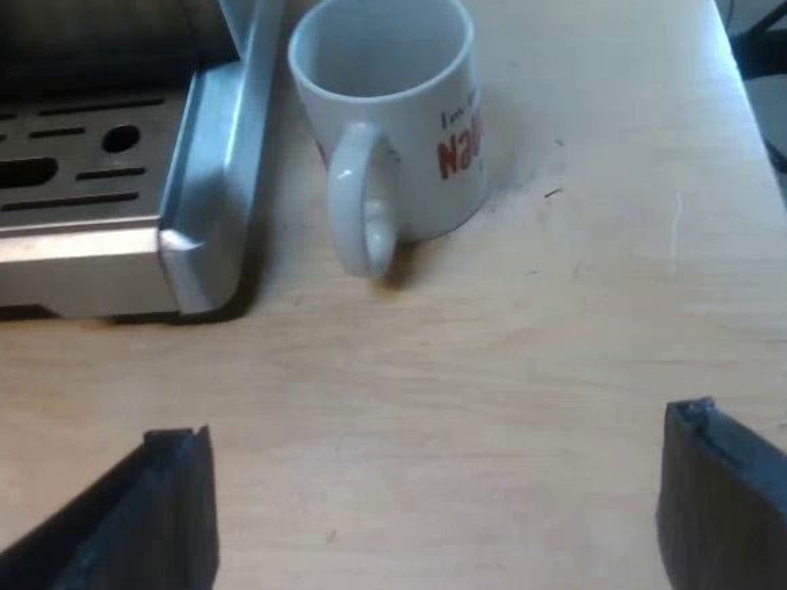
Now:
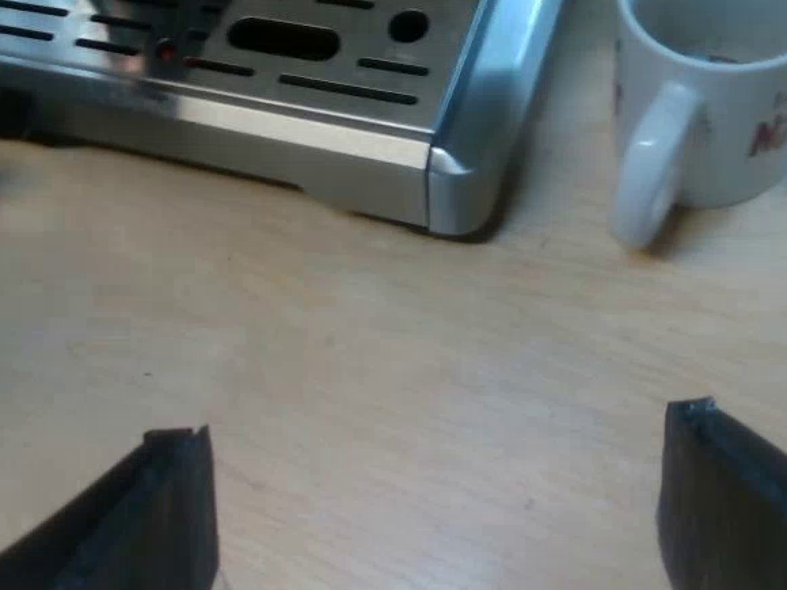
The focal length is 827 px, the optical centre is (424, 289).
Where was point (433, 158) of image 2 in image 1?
[163, 239]
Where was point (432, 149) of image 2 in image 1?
[161, 232]
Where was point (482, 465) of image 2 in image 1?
[279, 516]
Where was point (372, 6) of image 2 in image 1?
[84, 130]
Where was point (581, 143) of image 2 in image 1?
[312, 213]
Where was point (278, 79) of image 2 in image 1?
[0, 209]
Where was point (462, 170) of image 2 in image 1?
[194, 244]
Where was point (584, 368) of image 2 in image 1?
[356, 398]
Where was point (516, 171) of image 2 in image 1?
[259, 249]
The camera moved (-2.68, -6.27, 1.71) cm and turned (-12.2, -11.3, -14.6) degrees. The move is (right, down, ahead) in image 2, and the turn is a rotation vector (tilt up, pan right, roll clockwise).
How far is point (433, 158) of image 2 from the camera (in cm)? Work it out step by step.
Match in image 1: (163, 239)
Lens distortion: small
With the camera's turn undone = (163, 239) rotated by (12.2, 11.3, 14.6) degrees = (369, 19)
Shift in y = 19 - 158 = -139 px
Pixels from centre = 19 - 289 = -270 px
Depth = (focal length * move down - pixels from centre * move ahead) / shift = (827 * (-6.27) - (-270) * 1.71) / (-139) = (-5185.29 - (-461.7)) / (-139) = -4723.59 / (-139) = 34.0 cm
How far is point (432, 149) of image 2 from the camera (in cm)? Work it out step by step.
Match in image 1: (161, 232)
Lens distortion: small
With the camera's turn undone = (161, 232) rotated by (12.2, 11.3, 14.6) degrees = (368, 12)
Shift in y = 12 - 149 = -137 px
Pixels from centre = 12 - 289 = -277 px
Depth = (focal length * move down - pixels from centre * move ahead) / shift = (827 * (-6.27) - (-277) * 1.71) / (-137) = (-5185.29 - (-473.67)) / (-137) = -4711.62 / (-137) = 34.4 cm
